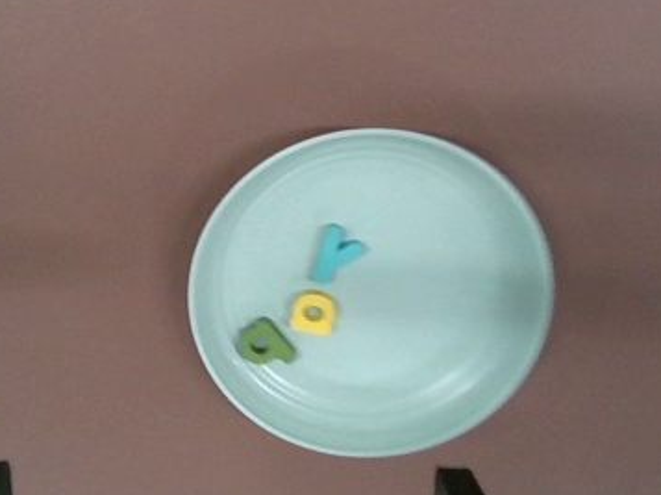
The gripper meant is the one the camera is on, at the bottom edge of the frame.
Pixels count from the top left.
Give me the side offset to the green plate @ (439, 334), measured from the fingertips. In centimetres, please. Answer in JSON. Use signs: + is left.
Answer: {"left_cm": -10.9}
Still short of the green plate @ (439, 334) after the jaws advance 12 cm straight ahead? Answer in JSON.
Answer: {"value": true}
